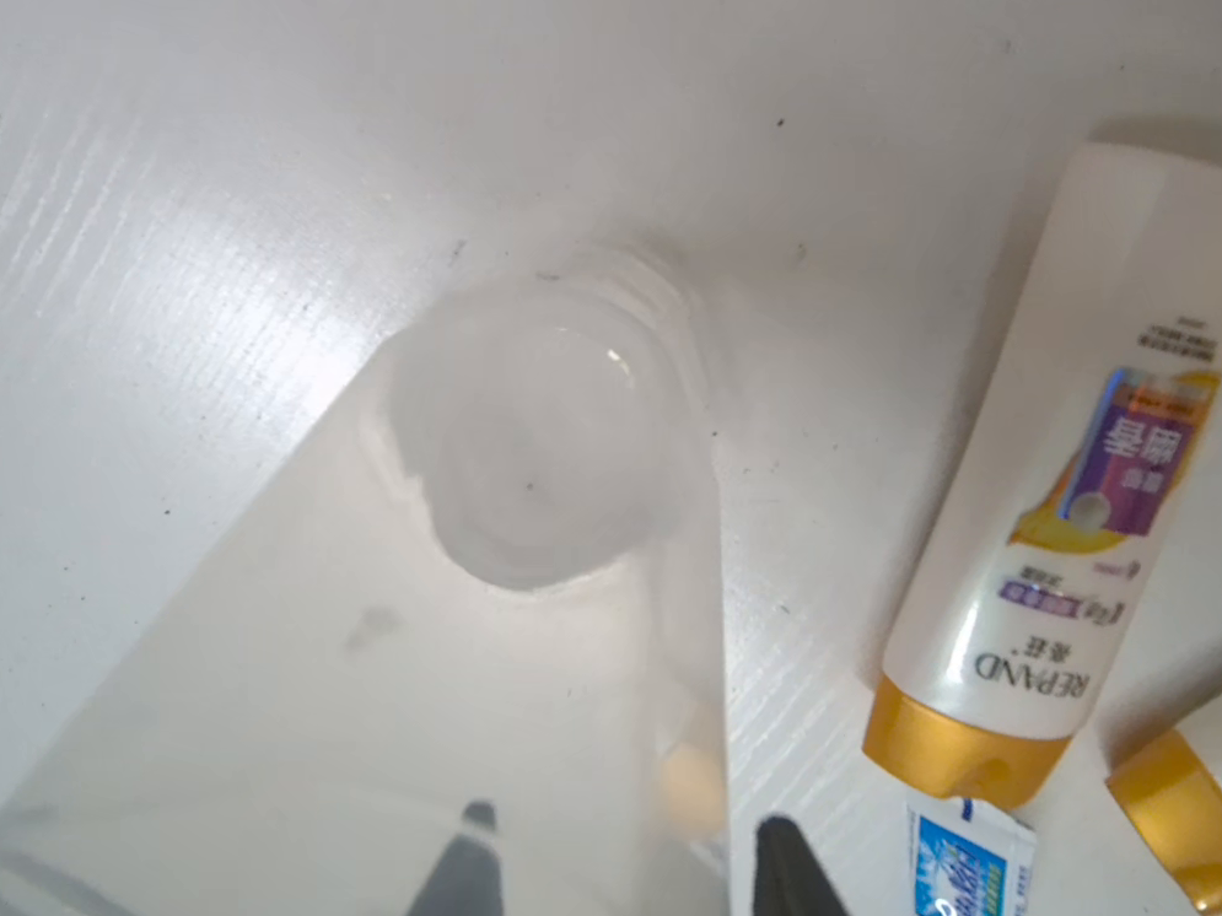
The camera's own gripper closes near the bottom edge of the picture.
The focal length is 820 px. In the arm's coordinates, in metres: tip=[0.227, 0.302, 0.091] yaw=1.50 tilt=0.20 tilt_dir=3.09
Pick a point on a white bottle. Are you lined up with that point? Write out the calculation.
White bottle: at (1161, 236)
Where the gripper would land: (617, 553)
Gap right in the image ≈ 0.091 m
Gap up in the image ≈ 0.064 m
Image right, in the arm's axes = (cos(yaw), sin(yaw)) = (cos(1.50), sin(1.50)) = (0.071, 0.997)
Image up, in the arm's axes = (-sin(yaw), cos(yaw)) = (-0.997, 0.071)
Move = gap right × image right + gap up × image up = 0.091 × (0.071, 0.997) + 0.064 × (-0.997, 0.071) = (-0.057, 0.095) m
Target = tip + move = (0.227, 0.302) + (-0.057, 0.095) = (0.170, 0.397) m
Distance to move = √((-0.057)² + 0.095²) = 0.111 m
Lined up (within 0.02 m)? 0.111 ≥ 0.02, so no
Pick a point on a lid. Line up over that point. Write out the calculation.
Lid: at (1169, 793)
Where the gripper would land: (617, 553)
Gap right in the image ≈ 0.114 m
Gap up in the image ≈ -0.043 m
Image right, in the arm's axes = (cos(yaw), sin(yaw)) = (cos(1.50), sin(1.50)) = (0.071, 0.997)
Image up, in the arm's axes = (-sin(yaw), cos(yaw)) = (-0.997, 0.071)
Move = gap right × image right + gap up × image up = 0.114 × (0.071, 0.997) + (-0.043) × (-0.997, 0.071) = (0.051, 0.111) m
Target = tip + move = (0.227, 0.302) + (0.051, 0.111) = (0.278, 0.413) m
Distance to move = √(0.051² + 0.111²) = 0.122 m
Lined up already (within 0.02 m)? 0.122 ≥ 0.02, so no
